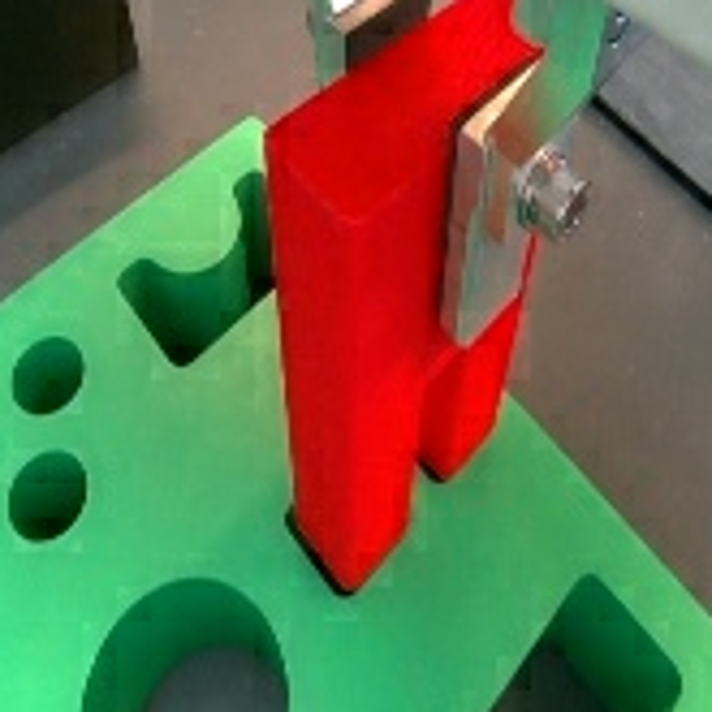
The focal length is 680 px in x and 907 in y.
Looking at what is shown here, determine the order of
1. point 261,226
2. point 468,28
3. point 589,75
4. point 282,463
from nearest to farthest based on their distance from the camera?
point 589,75, point 468,28, point 282,463, point 261,226

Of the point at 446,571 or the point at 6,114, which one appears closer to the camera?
the point at 446,571

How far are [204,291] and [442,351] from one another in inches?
4.53

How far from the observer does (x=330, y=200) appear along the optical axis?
111 millimetres

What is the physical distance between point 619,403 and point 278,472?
151 mm

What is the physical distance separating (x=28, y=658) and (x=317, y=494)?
0.084 metres

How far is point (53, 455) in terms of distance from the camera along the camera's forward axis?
0.203 m

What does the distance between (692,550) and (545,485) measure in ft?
0.284

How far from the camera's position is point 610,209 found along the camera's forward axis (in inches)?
12.56

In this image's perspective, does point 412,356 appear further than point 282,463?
No

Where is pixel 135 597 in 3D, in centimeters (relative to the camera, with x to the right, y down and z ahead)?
(-6.0, 4.9, 18.4)

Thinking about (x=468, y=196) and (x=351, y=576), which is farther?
(x=351, y=576)

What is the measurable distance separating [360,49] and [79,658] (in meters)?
0.135

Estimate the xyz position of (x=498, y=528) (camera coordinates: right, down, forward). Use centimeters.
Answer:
(4.2, 3.8, 19.6)

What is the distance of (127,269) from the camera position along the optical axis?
233mm

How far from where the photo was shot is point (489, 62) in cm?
12.9

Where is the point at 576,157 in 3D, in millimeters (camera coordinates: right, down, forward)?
(109, -74, 333)

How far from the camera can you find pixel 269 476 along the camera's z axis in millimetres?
201

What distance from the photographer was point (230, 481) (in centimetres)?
20.0

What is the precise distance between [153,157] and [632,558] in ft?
0.813

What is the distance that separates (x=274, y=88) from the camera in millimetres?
346

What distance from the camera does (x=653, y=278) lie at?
0.992ft

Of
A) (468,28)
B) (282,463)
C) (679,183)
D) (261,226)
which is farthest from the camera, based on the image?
(679,183)
